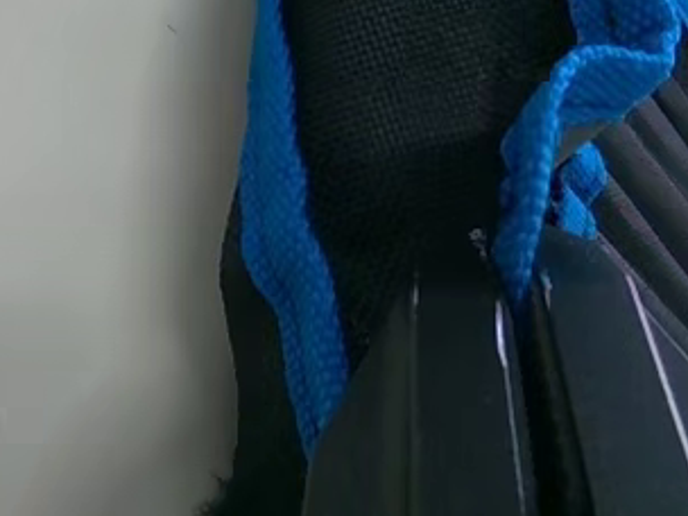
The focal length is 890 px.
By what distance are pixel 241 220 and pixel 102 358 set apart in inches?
0.90

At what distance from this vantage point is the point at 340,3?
0.113m

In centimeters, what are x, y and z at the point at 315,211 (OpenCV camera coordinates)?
(-0.3, -0.6, 10.6)

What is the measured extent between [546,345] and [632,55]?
0.040 meters

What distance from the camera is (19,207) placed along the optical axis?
0.105 metres

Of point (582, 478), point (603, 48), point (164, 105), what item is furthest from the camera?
point (164, 105)

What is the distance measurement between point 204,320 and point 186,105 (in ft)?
0.096

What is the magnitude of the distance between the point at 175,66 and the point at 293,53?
0.055 ft

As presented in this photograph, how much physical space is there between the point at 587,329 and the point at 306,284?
3.9 centimetres

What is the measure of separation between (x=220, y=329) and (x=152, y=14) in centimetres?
4.4

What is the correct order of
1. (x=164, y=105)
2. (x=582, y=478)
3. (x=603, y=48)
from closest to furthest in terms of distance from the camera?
(x=582, y=478), (x=603, y=48), (x=164, y=105)

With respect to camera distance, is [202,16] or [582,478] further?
[202,16]

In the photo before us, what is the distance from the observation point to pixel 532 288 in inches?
3.02

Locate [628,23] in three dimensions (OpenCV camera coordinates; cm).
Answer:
(3.3, -2.7, 9.9)

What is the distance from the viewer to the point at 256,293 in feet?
0.352

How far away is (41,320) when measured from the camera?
10.4 cm

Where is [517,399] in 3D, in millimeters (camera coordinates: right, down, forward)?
(13, 10, 65)

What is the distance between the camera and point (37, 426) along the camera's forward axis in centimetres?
10.2

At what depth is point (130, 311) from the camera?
10.9 cm

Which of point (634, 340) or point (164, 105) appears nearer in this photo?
point (634, 340)

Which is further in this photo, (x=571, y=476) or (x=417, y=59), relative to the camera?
(x=417, y=59)

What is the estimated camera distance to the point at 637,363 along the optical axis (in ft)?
0.223

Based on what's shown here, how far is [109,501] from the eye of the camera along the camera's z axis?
0.342ft
